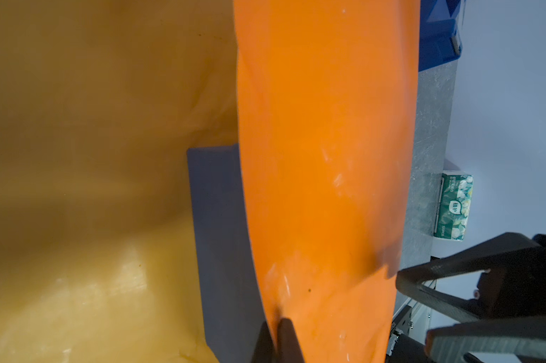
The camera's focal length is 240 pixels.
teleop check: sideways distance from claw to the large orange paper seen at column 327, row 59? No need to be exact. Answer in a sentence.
Lining my fingers up with the large orange paper seen at column 327, row 59 takes a sideways move of 2 cm to the right.

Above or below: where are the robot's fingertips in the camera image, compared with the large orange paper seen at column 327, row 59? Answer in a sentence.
In the camera image, the robot's fingertips are below the large orange paper seen at column 327, row 59.

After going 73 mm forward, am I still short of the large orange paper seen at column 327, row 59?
Nope.

